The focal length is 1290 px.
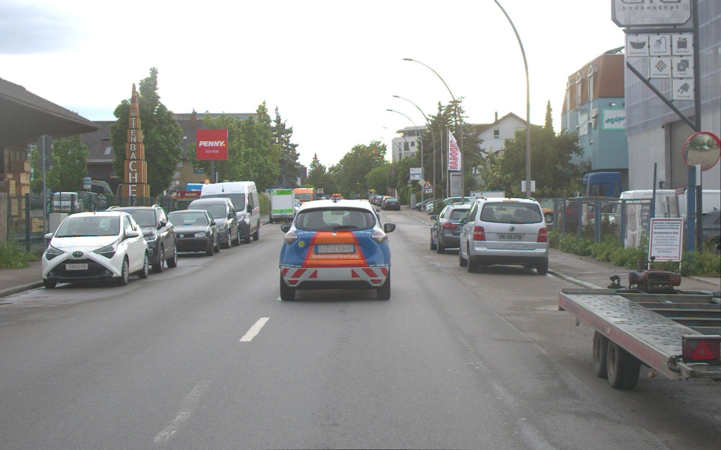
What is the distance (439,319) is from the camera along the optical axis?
1705 centimetres

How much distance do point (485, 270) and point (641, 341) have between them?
59.8ft

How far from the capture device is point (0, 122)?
183ft

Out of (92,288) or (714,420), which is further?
(92,288)

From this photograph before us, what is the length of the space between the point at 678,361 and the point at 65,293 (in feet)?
53.4

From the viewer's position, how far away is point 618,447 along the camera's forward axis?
26.3 feet

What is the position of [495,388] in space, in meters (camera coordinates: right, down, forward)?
(1.14, 1.38, 10.65)

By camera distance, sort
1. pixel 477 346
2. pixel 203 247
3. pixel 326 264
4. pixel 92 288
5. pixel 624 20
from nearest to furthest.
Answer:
pixel 477 346 → pixel 326 264 → pixel 92 288 → pixel 624 20 → pixel 203 247

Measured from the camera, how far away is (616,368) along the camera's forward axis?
10.6 metres

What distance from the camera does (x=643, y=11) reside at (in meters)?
25.8

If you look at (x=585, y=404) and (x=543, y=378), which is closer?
(x=585, y=404)

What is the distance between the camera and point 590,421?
9.10 m

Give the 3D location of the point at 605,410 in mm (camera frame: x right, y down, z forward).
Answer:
(1864, 1427, 9713)

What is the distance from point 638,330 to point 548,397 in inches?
38.0

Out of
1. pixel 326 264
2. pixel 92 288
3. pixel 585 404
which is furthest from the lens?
pixel 92 288

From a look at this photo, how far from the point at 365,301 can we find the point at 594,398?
9228 millimetres

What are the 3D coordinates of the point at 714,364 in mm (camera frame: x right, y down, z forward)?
(2268, 911, 8184)

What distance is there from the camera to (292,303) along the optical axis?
19.1 meters

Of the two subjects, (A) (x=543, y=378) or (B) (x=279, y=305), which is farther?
(B) (x=279, y=305)

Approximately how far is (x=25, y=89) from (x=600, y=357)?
43750 millimetres

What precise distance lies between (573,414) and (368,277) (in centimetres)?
954

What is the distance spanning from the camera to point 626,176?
3076 inches

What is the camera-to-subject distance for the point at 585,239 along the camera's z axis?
36405mm
